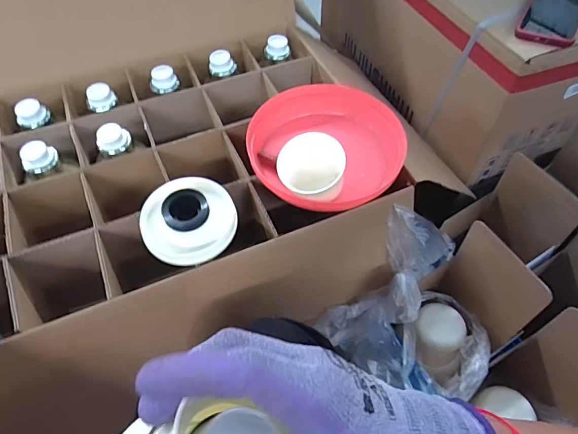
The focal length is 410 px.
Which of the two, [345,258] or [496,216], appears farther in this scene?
[496,216]

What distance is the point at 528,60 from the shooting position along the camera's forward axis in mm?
585

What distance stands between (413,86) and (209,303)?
0.63 m

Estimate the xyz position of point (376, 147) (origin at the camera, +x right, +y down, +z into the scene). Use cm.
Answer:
(13.7, -10.9, 63.6)

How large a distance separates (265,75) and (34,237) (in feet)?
1.59

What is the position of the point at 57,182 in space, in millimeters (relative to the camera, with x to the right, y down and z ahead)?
(-370, -56, 650)

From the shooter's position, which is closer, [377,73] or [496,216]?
[496,216]

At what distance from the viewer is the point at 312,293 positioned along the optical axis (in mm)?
626

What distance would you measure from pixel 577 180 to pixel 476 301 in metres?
0.33

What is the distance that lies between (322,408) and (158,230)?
415 millimetres

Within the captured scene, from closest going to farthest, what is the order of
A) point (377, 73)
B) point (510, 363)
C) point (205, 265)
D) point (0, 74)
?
point (205, 265) < point (510, 363) < point (0, 74) < point (377, 73)

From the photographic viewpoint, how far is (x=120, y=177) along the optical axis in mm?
700

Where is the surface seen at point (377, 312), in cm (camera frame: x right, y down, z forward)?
(13.5, 14.5, 61.7)

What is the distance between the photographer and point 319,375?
186 millimetres

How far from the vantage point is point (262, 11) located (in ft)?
2.65

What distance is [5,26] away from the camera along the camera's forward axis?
2.327 ft

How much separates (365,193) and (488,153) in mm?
301

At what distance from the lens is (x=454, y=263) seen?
0.65 m

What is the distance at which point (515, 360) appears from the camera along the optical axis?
0.61m

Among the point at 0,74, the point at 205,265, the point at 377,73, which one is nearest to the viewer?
the point at 205,265

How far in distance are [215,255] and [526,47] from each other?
535 millimetres

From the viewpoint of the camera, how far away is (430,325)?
25.78 inches
